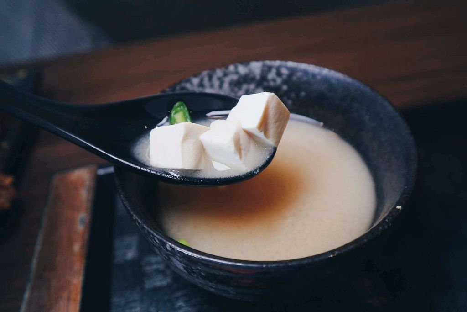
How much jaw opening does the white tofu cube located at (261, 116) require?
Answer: Roughly 17 mm.
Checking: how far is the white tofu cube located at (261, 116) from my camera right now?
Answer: Its depth is about 195 mm.
